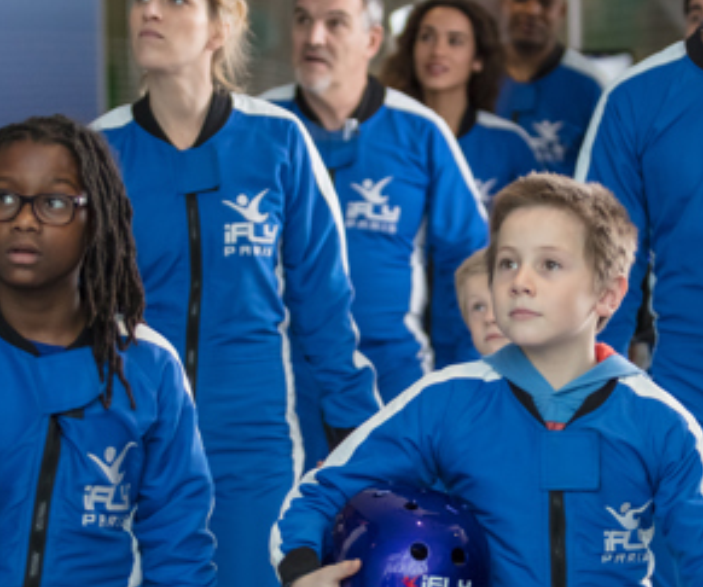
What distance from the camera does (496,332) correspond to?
6.78m

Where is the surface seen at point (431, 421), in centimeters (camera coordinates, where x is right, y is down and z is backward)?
(11, 18, -534)

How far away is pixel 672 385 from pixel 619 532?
5.50ft

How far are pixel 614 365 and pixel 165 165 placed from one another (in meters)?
2.00

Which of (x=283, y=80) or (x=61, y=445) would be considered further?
(x=283, y=80)

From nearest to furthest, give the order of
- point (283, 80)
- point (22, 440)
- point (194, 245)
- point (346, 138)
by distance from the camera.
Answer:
point (22, 440), point (194, 245), point (346, 138), point (283, 80)

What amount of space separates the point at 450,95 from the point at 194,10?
9.94 feet

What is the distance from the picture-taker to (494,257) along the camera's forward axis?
5.32 metres

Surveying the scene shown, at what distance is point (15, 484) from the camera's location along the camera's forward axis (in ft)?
16.7

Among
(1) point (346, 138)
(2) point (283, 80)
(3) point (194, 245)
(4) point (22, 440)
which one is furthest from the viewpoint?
(2) point (283, 80)

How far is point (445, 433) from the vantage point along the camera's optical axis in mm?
5323

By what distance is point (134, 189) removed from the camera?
7111mm

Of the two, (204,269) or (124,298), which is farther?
(204,269)

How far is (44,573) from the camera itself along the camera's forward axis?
200 inches

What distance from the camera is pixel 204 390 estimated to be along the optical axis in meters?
7.10

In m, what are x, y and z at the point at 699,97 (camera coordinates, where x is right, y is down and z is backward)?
(0.63, -0.35, -6.81)

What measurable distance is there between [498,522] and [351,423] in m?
2.43

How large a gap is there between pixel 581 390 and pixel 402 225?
3.53 m

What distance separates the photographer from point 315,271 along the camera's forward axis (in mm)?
7387

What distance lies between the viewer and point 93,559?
5149mm

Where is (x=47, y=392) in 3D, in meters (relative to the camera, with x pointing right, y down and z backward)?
(-0.42, 0.14, -5.14)

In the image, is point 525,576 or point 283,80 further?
point 283,80

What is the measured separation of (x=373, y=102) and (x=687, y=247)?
6.69 feet
